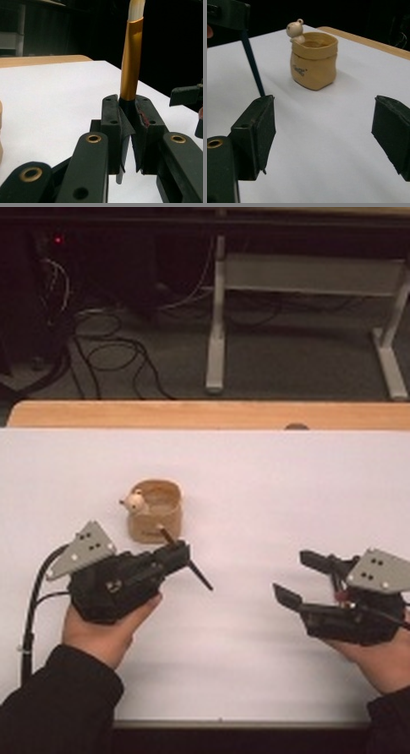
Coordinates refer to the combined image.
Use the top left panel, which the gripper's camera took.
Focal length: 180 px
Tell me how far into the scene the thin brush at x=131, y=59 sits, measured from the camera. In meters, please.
0.083
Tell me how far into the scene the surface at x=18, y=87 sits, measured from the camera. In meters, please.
0.354
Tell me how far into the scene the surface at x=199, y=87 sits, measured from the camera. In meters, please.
0.236
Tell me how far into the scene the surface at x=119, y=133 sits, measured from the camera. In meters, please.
0.076
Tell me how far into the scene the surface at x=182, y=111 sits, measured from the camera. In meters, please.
0.479
